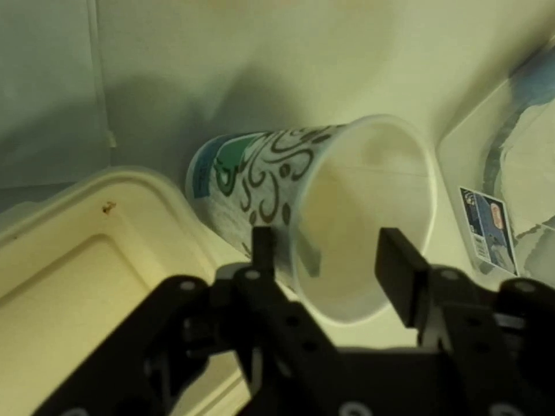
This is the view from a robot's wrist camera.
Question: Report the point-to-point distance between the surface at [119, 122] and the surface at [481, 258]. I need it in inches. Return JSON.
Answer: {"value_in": 13.2}

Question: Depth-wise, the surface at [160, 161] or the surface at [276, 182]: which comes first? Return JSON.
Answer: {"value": "surface at [276, 182]"}

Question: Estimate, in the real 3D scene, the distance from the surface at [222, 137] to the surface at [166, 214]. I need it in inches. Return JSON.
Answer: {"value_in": 2.6}

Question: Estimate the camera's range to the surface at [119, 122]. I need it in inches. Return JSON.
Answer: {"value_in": 8.7}

